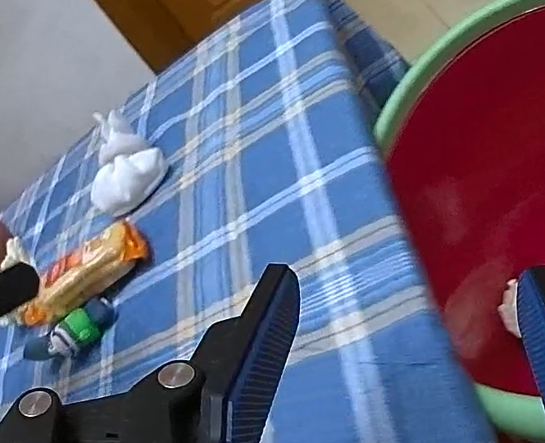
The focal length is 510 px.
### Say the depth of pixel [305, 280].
21 cm.

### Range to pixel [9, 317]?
35 cm.

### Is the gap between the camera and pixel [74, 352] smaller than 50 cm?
Yes.

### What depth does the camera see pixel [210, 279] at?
25 cm.

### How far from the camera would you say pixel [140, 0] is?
165 cm.

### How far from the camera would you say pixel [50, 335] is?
30 cm.

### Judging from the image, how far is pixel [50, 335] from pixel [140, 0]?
162 cm.

